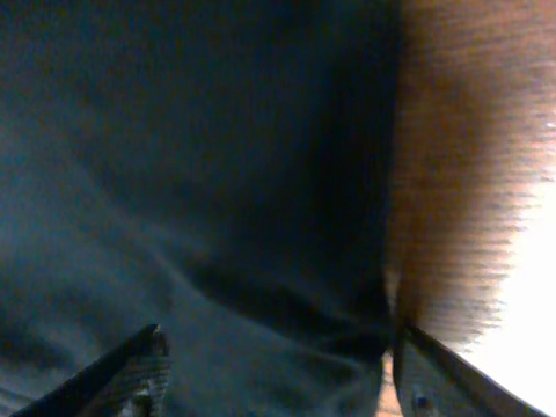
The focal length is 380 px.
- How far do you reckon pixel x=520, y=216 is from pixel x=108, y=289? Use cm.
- 11.7 cm.
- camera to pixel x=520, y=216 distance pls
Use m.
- 0.076 m.
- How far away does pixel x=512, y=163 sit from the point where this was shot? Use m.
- 0.073 m.
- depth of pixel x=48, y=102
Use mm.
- 96 mm.
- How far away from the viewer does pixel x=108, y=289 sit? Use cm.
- 12.2 cm.
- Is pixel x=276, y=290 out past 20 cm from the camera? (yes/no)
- No.
